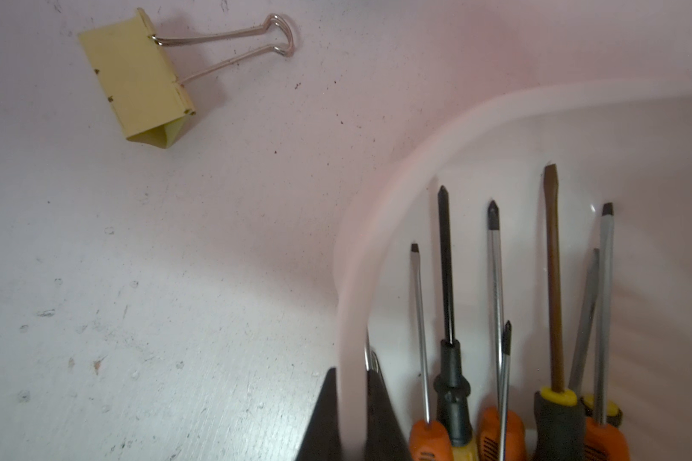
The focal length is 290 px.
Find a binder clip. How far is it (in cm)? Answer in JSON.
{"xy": [144, 89], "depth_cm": 13.4}
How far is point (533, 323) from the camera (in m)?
0.150
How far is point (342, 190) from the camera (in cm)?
16.6
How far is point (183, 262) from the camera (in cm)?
15.3
